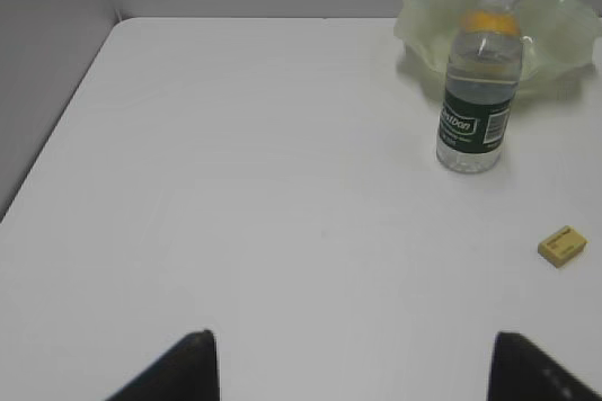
In screen terms, is the eraser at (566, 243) up or down from the bottle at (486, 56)?
a) down b) up
a) down
If the eraser is moved to line up with the still gripper, must that move be to the right?
a) Yes b) No
b) No
Would going 50 cm forward leave the gripper's fingertips short of the eraser?
a) Yes b) No
b) No
Would a 16 cm advance along the gripper axis leave the fingertips short of the level of the bottle?
a) Yes b) No
a) Yes
Horizontally speaking, does the bottle need to move left or right to be in the middle of the image?
a) right b) left
b) left
